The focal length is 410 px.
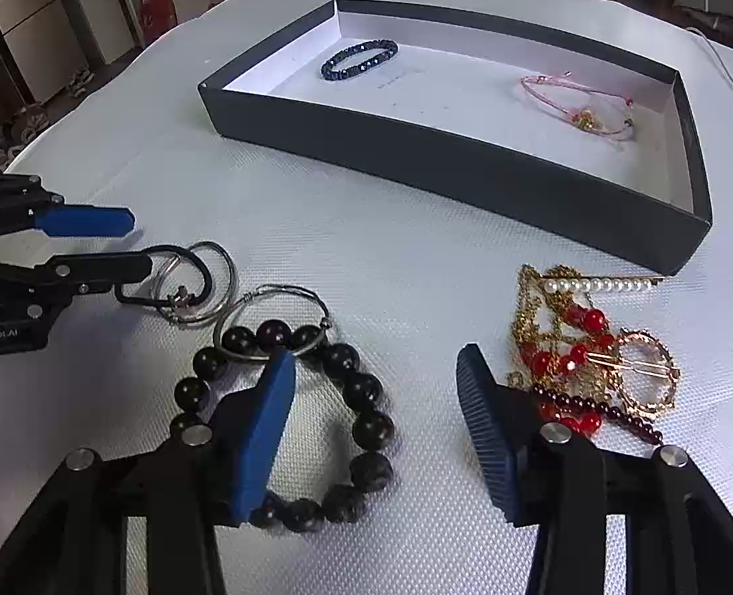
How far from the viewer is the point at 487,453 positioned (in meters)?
0.087

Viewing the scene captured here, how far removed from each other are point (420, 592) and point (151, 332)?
0.158m

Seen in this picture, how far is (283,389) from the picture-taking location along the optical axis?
0.360 feet

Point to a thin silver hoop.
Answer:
(281, 290)

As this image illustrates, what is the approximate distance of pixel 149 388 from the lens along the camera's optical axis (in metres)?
0.160

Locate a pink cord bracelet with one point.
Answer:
[577,108]

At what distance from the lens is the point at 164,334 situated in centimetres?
17.4

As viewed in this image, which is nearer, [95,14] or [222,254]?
[222,254]

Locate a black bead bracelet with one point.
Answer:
(371, 427)

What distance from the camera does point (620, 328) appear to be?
0.499ft

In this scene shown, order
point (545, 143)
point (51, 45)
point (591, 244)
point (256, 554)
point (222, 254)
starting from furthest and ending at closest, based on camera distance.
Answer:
point (51, 45) > point (545, 143) > point (222, 254) > point (591, 244) > point (256, 554)

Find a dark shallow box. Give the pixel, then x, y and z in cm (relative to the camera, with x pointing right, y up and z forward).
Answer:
[444, 174], at (3.8, 5.9, 18.7)

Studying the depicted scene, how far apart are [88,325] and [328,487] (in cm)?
15.0

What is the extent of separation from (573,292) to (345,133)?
0.442 ft

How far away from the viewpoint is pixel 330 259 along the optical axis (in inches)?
7.41

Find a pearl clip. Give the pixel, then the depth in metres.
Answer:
(597,285), 0.159 metres

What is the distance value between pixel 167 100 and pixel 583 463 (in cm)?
38.1

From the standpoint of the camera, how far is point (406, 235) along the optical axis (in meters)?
0.191

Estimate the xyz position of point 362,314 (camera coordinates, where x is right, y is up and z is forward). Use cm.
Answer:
(-0.2, -0.7, 17.1)

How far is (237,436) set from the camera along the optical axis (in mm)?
82

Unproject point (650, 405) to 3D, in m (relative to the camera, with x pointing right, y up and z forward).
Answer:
(0.112, -0.046, 0.130)

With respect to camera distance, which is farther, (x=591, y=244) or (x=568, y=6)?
(x=568, y=6)

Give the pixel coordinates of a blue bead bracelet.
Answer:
[359, 59]
